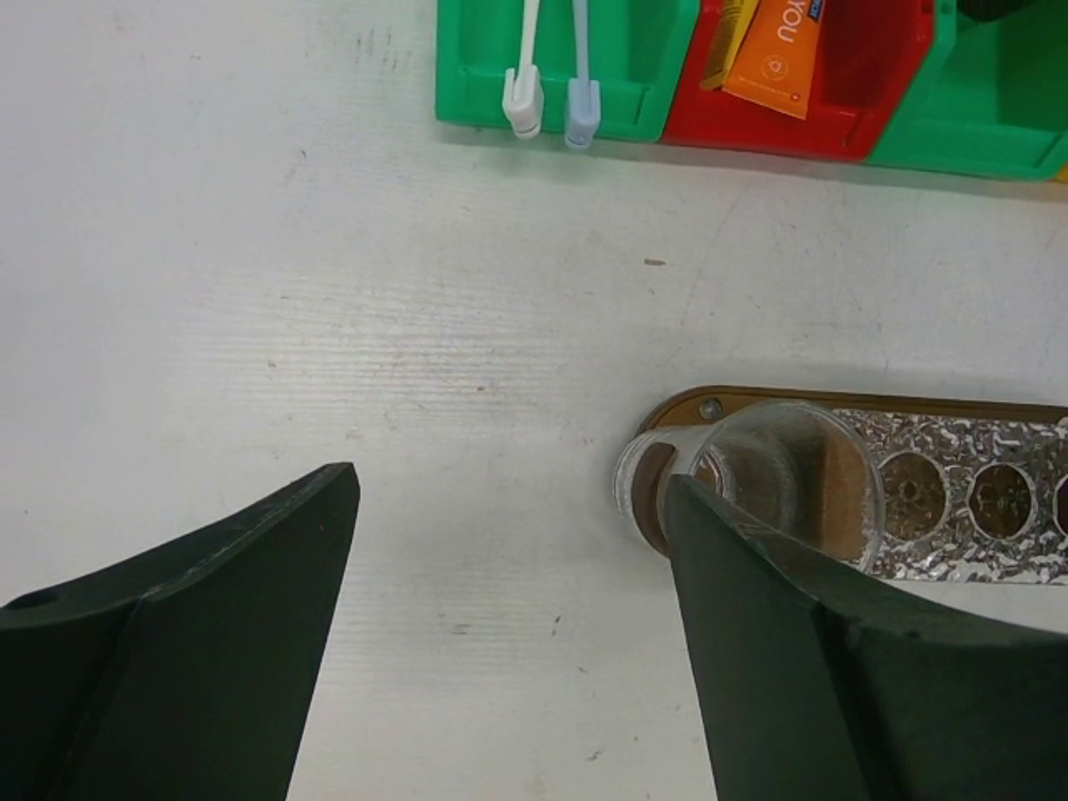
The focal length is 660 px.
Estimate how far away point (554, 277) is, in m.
0.369
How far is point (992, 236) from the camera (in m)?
0.410
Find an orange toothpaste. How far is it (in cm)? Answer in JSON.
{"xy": [773, 67], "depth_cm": 34.2}
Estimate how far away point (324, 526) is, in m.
0.129
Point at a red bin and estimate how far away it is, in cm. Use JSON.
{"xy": [873, 40], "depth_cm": 34.7}
